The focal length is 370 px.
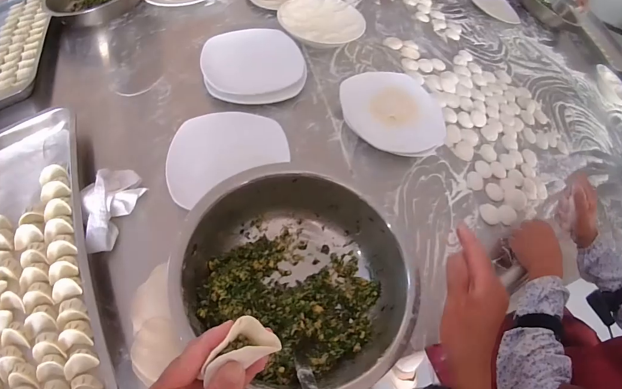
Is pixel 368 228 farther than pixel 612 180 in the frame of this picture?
No

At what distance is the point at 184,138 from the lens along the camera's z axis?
0.537 metres

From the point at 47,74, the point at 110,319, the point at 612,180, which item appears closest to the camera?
the point at 110,319

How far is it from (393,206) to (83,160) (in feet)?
1.746

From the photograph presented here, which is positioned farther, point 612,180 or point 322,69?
point 612,180

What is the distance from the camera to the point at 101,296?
1.511ft

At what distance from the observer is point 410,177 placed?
59.4 cm

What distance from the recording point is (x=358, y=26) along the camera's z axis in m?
0.707

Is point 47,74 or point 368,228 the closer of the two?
point 368,228

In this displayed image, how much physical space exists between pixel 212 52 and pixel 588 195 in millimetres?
712

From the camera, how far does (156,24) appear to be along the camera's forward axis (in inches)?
28.44

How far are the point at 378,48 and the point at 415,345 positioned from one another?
611 mm

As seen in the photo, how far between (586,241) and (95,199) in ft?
2.516

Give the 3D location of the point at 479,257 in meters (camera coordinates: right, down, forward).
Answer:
(0.161, 0.058, 0.322)

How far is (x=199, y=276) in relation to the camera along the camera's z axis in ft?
1.421

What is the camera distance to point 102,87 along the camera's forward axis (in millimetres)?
609

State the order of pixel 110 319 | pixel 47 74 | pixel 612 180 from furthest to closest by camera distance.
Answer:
1. pixel 612 180
2. pixel 47 74
3. pixel 110 319

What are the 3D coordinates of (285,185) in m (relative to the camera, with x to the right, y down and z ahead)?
(-0.034, -0.012, 0.488)

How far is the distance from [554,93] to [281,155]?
843 millimetres

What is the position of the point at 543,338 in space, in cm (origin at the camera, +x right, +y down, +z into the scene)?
(28.6, 17.0, 36.1)

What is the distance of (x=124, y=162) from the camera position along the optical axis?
0.541 metres

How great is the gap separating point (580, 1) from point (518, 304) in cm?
200.3

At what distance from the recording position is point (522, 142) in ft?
2.332
